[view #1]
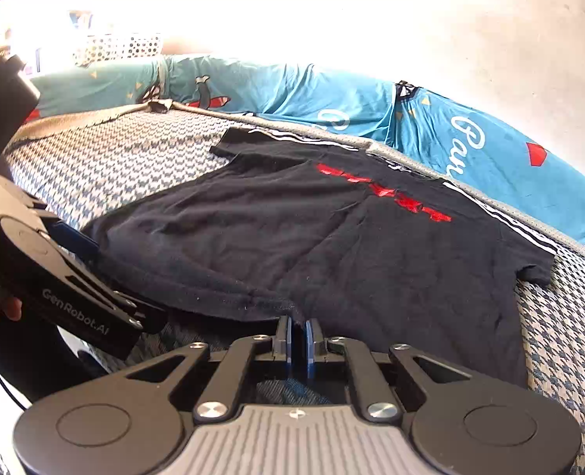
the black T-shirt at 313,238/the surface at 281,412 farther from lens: black T-shirt at 313,238
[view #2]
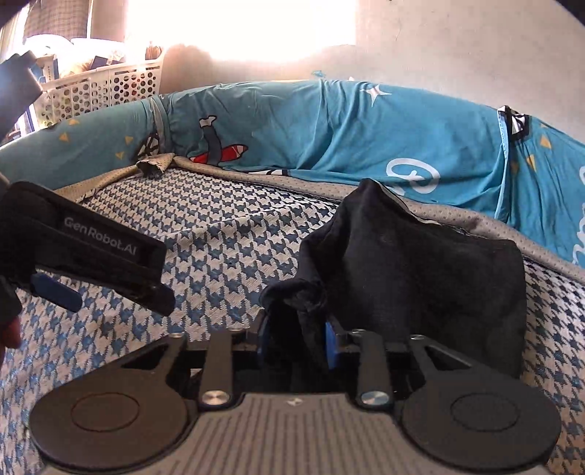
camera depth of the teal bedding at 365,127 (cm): 35.0
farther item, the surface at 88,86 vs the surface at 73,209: surface at 88,86
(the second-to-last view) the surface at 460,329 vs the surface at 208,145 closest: surface at 460,329
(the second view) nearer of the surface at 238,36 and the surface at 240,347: surface at 240,347
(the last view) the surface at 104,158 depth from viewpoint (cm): 46.2
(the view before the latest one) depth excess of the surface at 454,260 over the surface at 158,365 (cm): 22.6
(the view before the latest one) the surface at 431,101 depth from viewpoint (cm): 52.4
